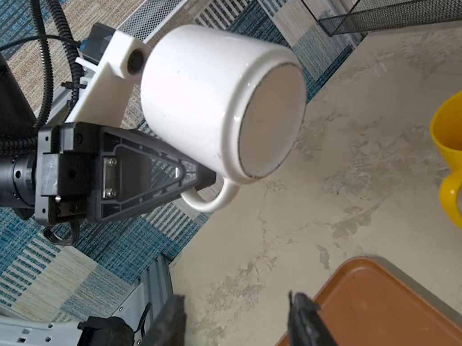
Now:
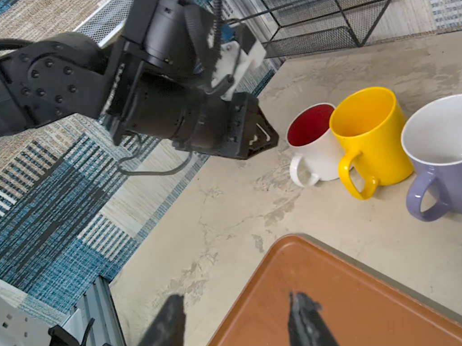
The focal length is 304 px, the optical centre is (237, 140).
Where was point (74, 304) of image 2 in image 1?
[138, 277]
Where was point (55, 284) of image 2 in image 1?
[122, 257]
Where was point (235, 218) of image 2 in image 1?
[298, 220]
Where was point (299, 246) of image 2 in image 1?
[375, 273]
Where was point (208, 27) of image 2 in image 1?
moved
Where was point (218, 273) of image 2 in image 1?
[275, 282]
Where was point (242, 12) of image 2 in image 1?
out of view
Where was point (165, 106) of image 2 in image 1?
moved
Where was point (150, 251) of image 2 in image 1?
[208, 239]
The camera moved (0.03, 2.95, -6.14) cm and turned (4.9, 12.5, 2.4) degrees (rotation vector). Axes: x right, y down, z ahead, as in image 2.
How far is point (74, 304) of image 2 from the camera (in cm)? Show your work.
In image 1: (138, 277)
Lens distortion: small, but non-square pixels can throw off triangulation
Depth by eye ≈ 71.7 cm
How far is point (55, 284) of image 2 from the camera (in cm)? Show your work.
In image 1: (122, 257)
Lens distortion: small, but non-square pixels can throw off triangulation
Depth by eye ≈ 69.0 cm
